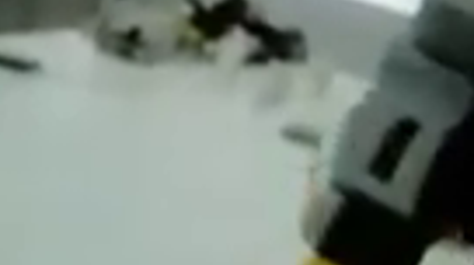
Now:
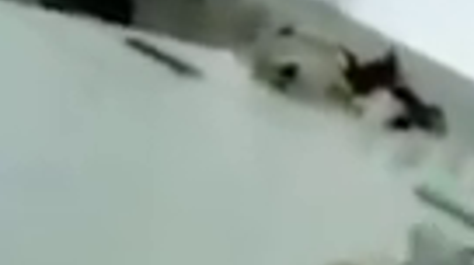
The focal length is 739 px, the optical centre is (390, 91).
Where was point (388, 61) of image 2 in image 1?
out of view
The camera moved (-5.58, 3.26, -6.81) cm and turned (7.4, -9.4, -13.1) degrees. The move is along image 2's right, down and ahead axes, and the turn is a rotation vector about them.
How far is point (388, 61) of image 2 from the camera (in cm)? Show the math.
Match in image 1: out of view, so can't triangulate
Depth by eye ≈ 208.9 cm
